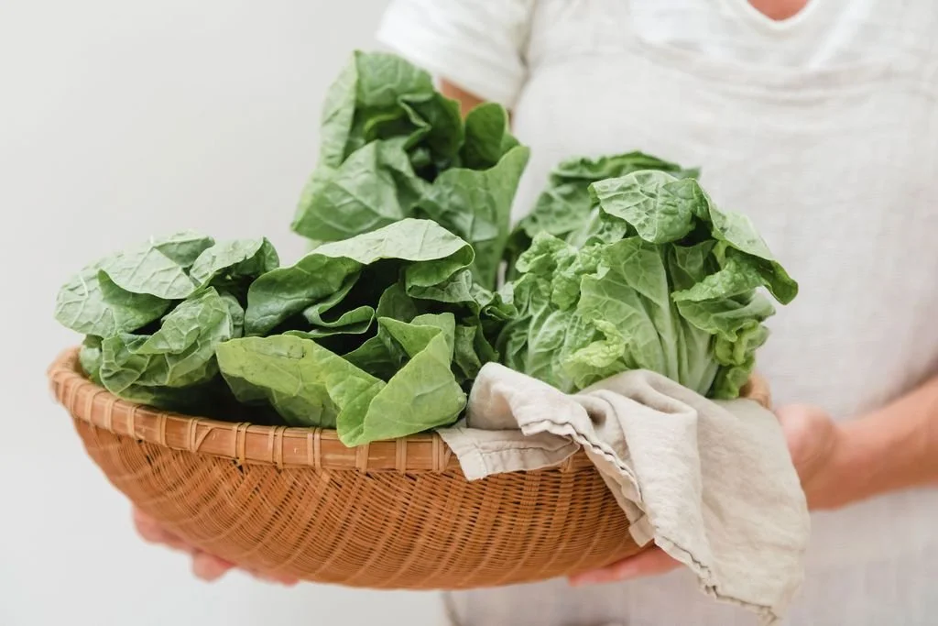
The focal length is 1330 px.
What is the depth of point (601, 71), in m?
1.065
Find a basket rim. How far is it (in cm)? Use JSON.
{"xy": [267, 436], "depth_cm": 76.8}
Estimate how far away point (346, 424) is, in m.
0.754
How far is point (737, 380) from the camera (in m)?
0.890
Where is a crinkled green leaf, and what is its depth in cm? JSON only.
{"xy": [349, 385], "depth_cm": 76.2}
